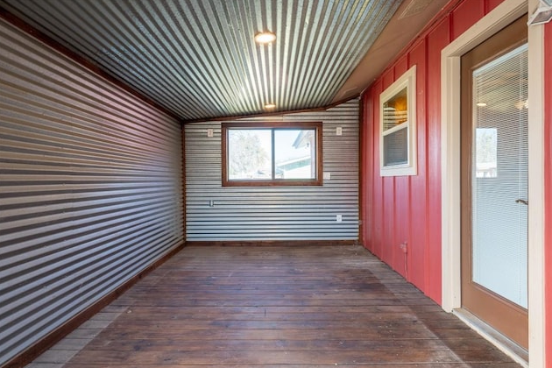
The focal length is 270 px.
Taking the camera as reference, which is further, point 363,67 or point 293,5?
point 363,67

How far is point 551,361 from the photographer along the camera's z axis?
1430mm

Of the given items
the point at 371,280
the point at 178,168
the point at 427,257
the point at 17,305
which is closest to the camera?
the point at 17,305

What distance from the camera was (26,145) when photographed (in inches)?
70.6

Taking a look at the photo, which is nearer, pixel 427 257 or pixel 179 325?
pixel 179 325

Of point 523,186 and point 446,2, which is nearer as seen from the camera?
point 523,186

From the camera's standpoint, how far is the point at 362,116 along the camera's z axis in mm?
4600

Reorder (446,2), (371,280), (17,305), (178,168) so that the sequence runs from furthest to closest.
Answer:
(178,168), (371,280), (446,2), (17,305)

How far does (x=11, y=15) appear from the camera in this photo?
167 centimetres

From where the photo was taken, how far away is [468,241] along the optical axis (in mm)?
2255

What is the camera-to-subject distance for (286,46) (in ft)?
8.03

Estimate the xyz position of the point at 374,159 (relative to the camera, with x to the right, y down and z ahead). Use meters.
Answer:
(1.48, -0.36, 4.06)

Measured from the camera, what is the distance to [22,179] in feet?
5.79

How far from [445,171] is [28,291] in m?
3.24

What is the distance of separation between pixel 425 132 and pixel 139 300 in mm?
3263

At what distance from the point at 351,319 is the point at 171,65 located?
2.81 m

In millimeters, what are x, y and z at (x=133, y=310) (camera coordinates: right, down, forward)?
(-1303, 1158, 2480)

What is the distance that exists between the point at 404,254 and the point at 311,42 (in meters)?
2.51

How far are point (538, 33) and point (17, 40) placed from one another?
3.08 metres

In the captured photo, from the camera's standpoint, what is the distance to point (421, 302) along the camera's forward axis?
2549 millimetres

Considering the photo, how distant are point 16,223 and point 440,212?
10.5ft

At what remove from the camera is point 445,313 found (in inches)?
92.0

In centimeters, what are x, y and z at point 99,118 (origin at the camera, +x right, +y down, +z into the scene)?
(-168, -62, 257)
